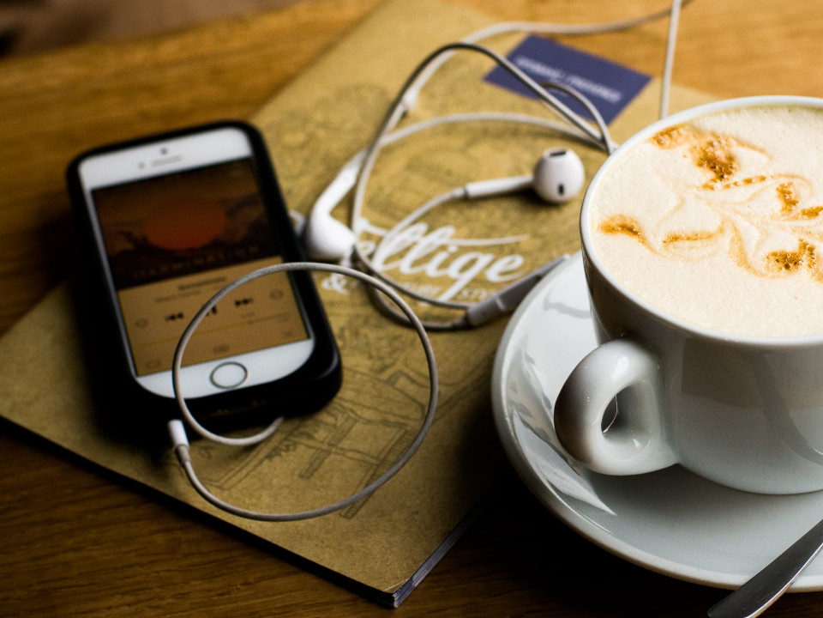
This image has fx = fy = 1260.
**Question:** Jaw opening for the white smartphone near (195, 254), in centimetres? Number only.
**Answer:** 7.1

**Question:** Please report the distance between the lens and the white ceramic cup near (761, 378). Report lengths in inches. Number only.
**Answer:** 12.2

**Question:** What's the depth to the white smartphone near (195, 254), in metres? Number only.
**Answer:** 0.432

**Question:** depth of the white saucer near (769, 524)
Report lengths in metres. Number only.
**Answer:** 0.342

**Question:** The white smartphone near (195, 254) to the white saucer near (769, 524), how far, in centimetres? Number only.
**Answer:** 21.6

